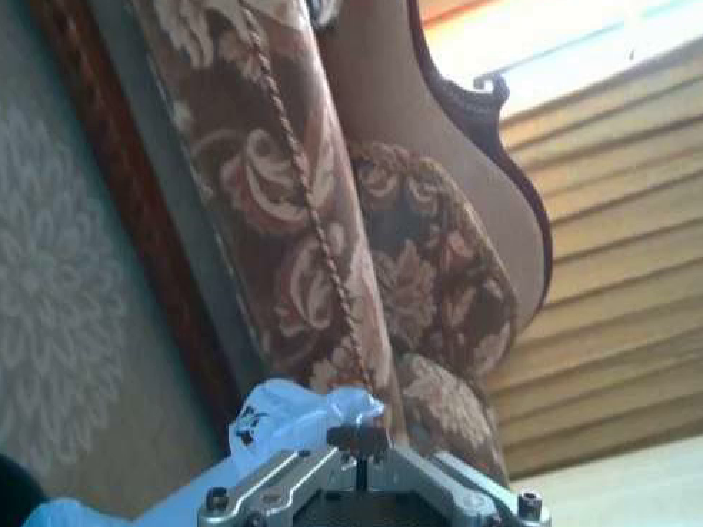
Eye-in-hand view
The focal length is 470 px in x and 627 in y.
For this photo, is the spot at pixel (485, 300) or the spot at pixel (543, 102) closer to the camera?
Answer:
The spot at pixel (485, 300).
Can you measure the spot at pixel (636, 514) to the spot at pixel (379, 250)? Roughly is fine.
Answer:
204 centimetres.
From where this photo was taken, how far away is the spot at pixel (636, 514)? Roughly is fine.
Answer:
246 centimetres.
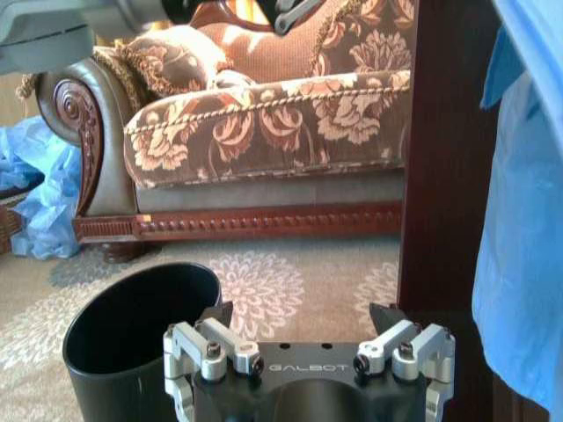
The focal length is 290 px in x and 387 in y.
For this photo, is the trash bin at (132, 330) or the spot at pixel (464, 279) closer to the camera?
Answer:
The trash bin at (132, 330).
Can you measure the trash bin at (132, 330) to the spot at pixel (464, 279)? Roughly is fine.
Answer:
68 centimetres.
From where this photo was taken, how far away is the spot at pixel (84, 175)? Roughly is fine.
Answer:
104 centimetres.
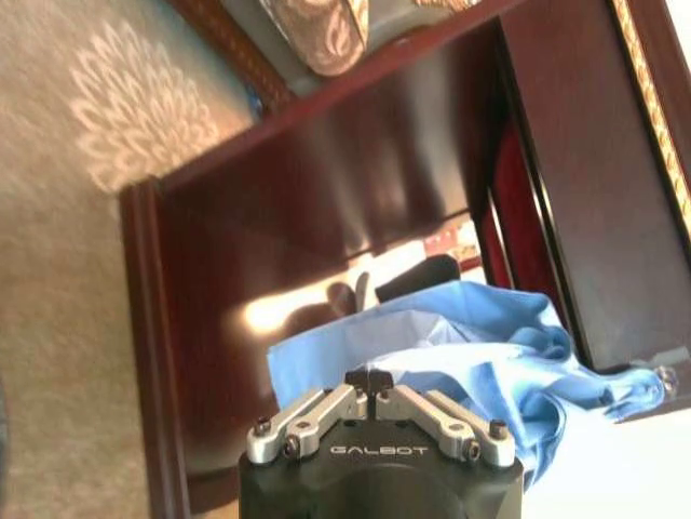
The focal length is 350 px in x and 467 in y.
For this photo, is the spot at pixel (303, 196) or the spot at pixel (307, 261) closer to the camera?
Answer:
The spot at pixel (303, 196).
Can you measure the spot at pixel (133, 211) to the spot at pixel (204, 328)? Roughly is fine.
Answer:
20 centimetres.
From where this photo was taken, how far away is the spot at pixel (502, 35)? Roughly is fine.
Answer:
48 centimetres.
